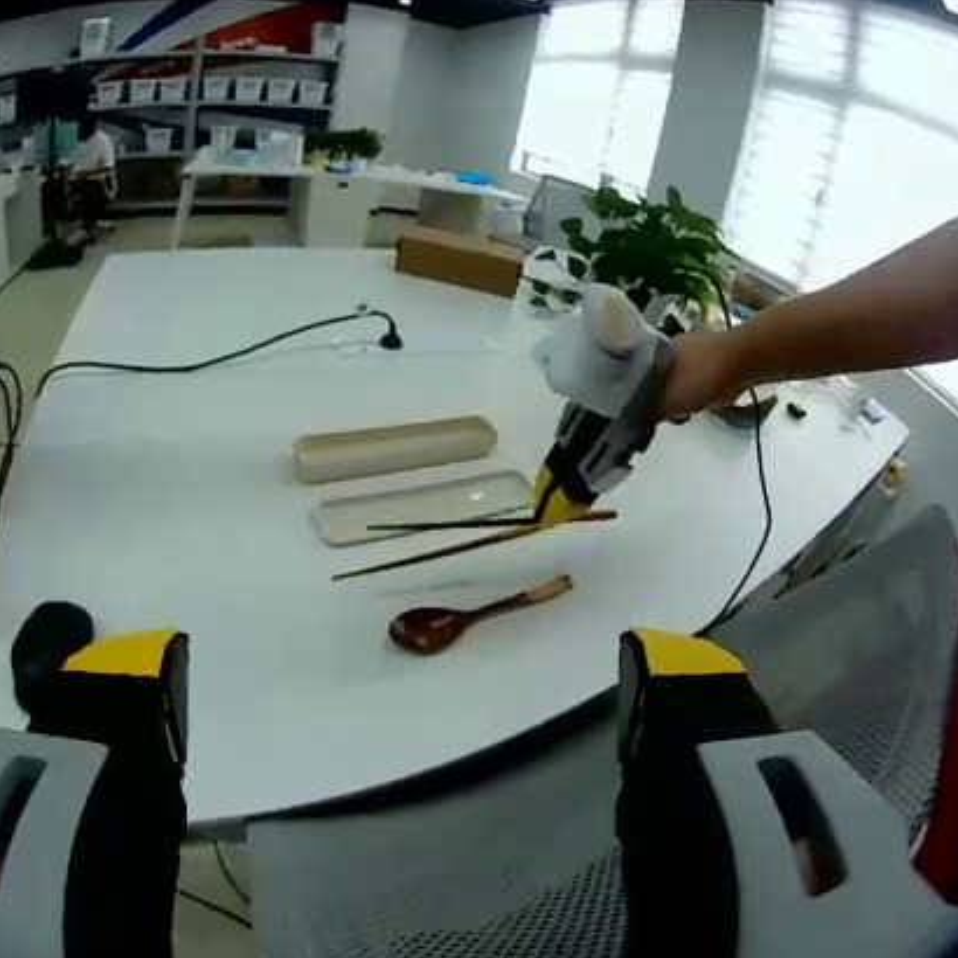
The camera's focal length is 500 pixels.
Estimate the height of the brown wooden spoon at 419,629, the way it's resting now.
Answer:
The brown wooden spoon at 419,629 rises 0.7 inches from the table.
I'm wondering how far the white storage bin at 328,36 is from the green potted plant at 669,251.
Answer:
Between the green potted plant at 669,251 and the white storage bin at 328,36, the distance is 219.5 inches.
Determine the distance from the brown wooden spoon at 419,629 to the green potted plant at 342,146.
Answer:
Straight-line distance, the brown wooden spoon at 419,629 to the green potted plant at 342,146: 148.0 inches.
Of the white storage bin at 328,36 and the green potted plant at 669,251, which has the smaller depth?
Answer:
Checking the white storage bin at 328,36 against the green potted plant at 669,251, the one with less depth is the green potted plant.
